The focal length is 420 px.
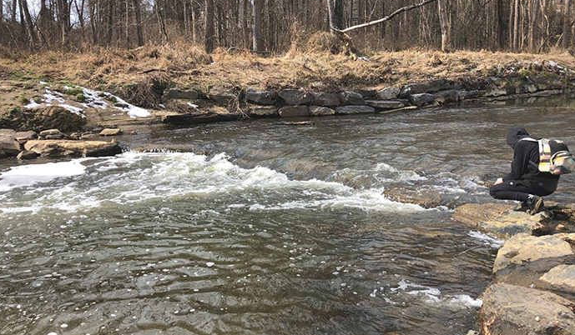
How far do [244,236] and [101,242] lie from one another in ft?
5.74

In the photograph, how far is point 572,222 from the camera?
207 inches

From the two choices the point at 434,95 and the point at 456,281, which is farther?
the point at 434,95

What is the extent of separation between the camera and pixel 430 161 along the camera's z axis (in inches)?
338

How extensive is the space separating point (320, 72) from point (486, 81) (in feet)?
26.2

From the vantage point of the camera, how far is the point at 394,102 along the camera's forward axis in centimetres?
1666

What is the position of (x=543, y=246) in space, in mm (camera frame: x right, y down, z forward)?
(2674, 823, 4278)

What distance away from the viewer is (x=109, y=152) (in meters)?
10.8

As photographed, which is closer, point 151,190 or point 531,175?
point 531,175

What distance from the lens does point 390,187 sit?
7162 millimetres

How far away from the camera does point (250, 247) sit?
5.02 m

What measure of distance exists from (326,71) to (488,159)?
10203mm

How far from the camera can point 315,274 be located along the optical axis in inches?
169

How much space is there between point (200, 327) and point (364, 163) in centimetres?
589

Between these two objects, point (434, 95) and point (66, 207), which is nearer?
point (66, 207)

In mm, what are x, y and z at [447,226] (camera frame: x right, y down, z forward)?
(2115, 777, 5462)

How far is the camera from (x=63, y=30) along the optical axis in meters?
20.5

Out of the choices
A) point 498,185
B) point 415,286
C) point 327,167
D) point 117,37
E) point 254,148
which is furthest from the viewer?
point 117,37

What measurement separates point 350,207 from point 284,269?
226 centimetres

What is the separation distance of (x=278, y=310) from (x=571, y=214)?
13.7ft

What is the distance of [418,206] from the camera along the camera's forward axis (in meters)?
6.37

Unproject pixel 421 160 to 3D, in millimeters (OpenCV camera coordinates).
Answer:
(2785, -146, 8675)

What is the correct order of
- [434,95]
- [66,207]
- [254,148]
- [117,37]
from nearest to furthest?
[66,207]
[254,148]
[434,95]
[117,37]
